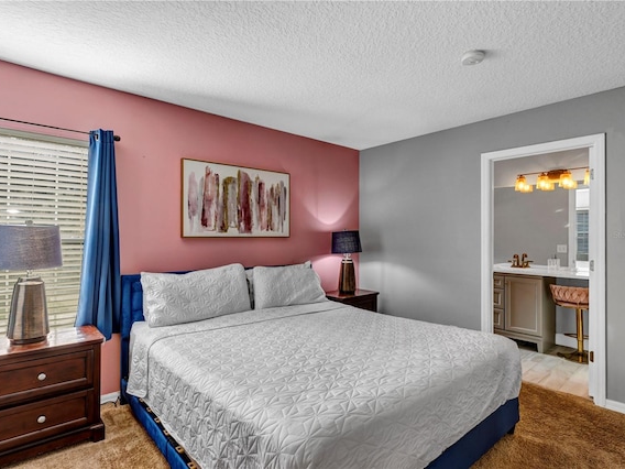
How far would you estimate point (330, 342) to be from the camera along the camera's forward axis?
7.34ft

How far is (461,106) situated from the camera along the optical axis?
3227 millimetres

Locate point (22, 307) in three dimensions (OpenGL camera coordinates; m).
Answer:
(-1.72, -0.43, -2.08)

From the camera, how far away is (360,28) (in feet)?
6.58

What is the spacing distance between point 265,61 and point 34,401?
2.50 metres

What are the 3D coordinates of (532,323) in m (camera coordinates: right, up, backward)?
(2.50, -1.01, -4.20)

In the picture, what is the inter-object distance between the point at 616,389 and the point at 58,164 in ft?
14.8

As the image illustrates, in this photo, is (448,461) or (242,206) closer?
(448,461)

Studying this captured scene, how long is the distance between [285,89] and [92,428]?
8.84 ft

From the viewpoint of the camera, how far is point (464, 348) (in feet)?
7.01

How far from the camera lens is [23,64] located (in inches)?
93.4

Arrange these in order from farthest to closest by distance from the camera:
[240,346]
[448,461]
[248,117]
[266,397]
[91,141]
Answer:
[248,117] > [91,141] > [240,346] > [448,461] > [266,397]

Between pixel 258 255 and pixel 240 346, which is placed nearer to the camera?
pixel 240 346

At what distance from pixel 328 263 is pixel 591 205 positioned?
2594 millimetres

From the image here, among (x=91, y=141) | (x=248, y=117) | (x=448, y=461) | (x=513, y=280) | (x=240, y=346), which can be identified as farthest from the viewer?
(x=513, y=280)

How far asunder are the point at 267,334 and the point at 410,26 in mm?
2030

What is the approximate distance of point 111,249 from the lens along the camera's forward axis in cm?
270

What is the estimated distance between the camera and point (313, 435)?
125cm

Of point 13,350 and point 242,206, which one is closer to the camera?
point 13,350

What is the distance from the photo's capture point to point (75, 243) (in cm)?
263

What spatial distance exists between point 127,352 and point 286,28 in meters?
2.51

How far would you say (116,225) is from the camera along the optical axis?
2691 mm

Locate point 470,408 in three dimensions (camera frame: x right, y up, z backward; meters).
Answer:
(0.80, -0.89, -1.86)
